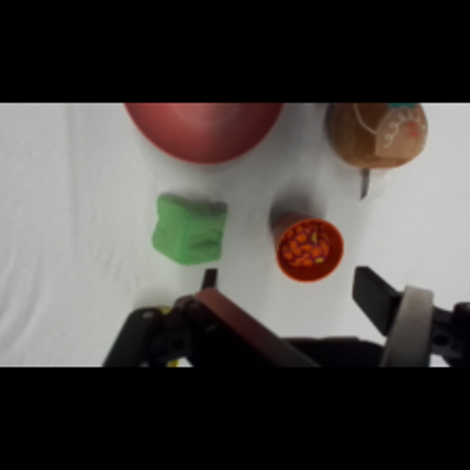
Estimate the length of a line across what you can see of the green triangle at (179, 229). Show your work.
Real size ≈ 9.0 cm
Opposite edges: (156, 226), (220, 235)
Size in the image = sqrt((220 - 156)^2 + (235 - 226)^2) = 65 px
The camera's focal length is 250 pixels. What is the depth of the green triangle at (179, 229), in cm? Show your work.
Depth = focal length * real size / size in the image = 250 * 9.0 / 65 = 34.6 cm
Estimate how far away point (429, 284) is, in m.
0.42
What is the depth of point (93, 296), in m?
0.39
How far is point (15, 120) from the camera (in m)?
0.31
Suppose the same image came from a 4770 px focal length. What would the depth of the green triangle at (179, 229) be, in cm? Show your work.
Depth = focal length * real size / size in the image = 4770 * 9.0 / 65 = 660.5 cm
